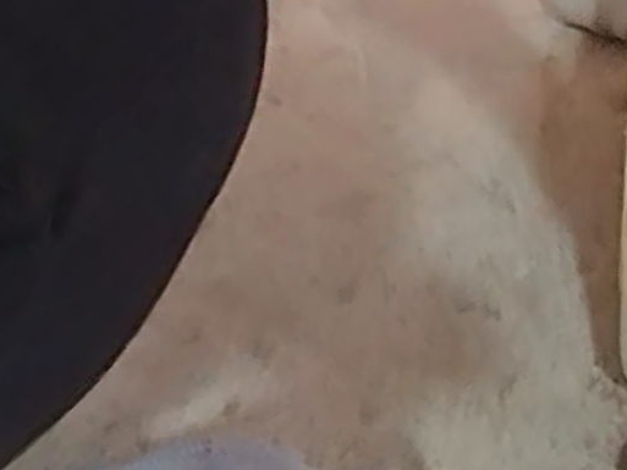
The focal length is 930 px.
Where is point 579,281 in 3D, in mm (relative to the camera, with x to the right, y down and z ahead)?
(146, 25, 497)

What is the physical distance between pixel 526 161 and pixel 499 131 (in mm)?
36

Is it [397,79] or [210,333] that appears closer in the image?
[210,333]

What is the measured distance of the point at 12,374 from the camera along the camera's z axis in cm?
21.7

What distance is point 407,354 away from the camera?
0.483m

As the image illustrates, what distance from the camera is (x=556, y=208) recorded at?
54.6cm

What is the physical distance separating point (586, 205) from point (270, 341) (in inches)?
7.95

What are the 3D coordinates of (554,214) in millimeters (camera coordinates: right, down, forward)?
(143, -13, 543)

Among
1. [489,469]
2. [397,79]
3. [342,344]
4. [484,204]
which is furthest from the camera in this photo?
[397,79]

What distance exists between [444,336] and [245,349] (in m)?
0.107

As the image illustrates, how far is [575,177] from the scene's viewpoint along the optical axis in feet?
1.860

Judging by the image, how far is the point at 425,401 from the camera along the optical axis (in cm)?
45.9

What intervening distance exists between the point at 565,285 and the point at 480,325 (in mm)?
53

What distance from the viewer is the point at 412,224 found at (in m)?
0.554

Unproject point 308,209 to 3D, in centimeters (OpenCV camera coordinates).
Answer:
(-0.2, -1.6, 59.2)

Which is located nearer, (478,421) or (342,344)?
(478,421)

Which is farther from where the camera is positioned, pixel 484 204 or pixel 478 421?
pixel 484 204

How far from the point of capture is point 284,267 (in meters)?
0.555

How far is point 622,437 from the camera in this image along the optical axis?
1.377 feet

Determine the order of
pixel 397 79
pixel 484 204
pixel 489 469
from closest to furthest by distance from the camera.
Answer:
pixel 489 469
pixel 484 204
pixel 397 79

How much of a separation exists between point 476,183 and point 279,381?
0.183 metres

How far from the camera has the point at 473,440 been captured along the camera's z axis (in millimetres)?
438

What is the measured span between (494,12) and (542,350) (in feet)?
1.130
